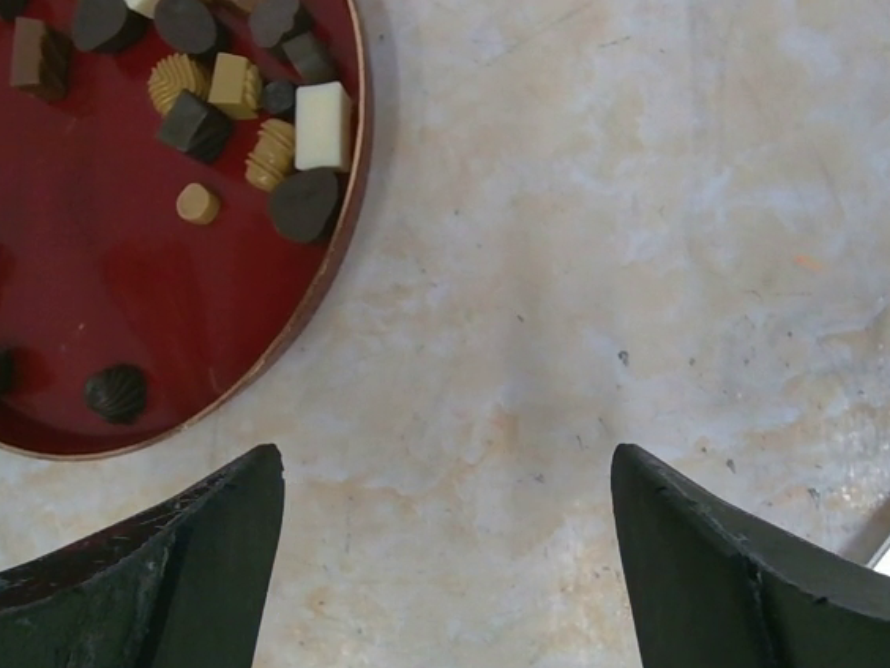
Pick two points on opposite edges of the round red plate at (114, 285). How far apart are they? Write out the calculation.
Actual span: about 20.2 cm
Edges: (116, 56), (116, 452)
Apparent span = 452 - 56 = 396 px
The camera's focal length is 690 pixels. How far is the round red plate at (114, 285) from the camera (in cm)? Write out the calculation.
Distance = focal length * actual span / apparent span = 690 * 20.2 / 396 = 35.2 cm
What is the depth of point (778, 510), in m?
0.25
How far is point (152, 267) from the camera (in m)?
0.33
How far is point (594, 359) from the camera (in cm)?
27.2
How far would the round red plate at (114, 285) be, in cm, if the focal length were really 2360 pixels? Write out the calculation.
Distance = focal length * actual span / apparent span = 2360 * 20.2 / 396 = 120.4 cm
